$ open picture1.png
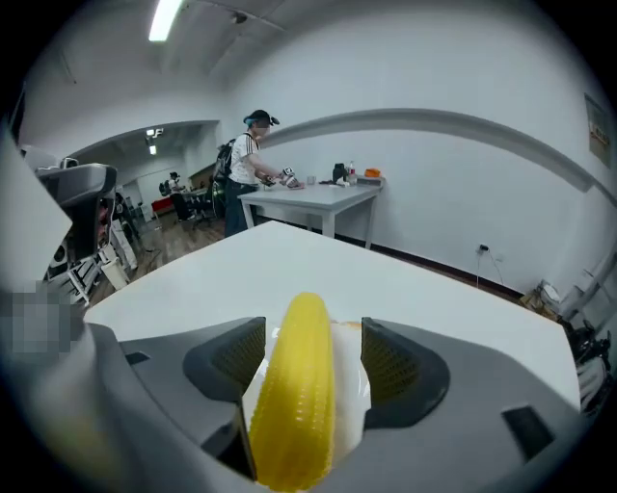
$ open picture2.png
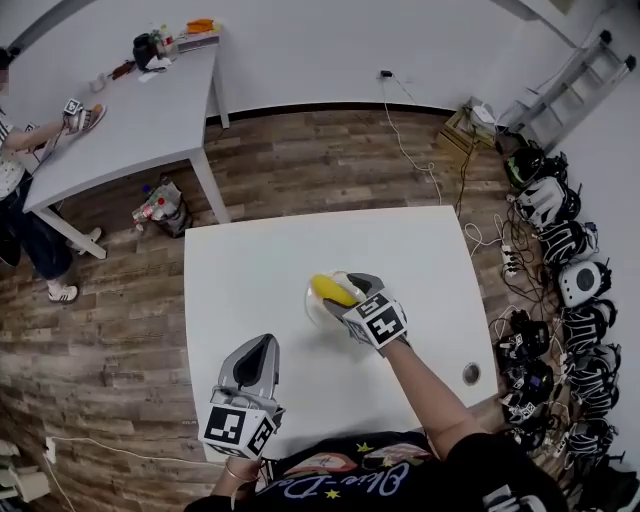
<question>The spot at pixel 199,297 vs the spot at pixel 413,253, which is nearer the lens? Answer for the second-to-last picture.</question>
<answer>The spot at pixel 199,297.</answer>
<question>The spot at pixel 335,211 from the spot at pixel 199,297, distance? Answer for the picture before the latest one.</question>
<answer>0.706 meters.</answer>
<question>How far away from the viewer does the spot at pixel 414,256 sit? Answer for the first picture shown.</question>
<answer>1.402 meters.</answer>
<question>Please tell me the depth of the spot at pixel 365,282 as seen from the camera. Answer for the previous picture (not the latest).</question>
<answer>0.227 meters.</answer>
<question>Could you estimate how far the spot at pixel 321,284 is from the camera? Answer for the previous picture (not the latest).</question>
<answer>0.226 meters.</answer>
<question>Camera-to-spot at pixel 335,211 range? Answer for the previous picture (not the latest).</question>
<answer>0.764 meters.</answer>
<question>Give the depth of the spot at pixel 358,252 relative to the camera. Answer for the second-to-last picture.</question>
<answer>0.303 meters.</answer>
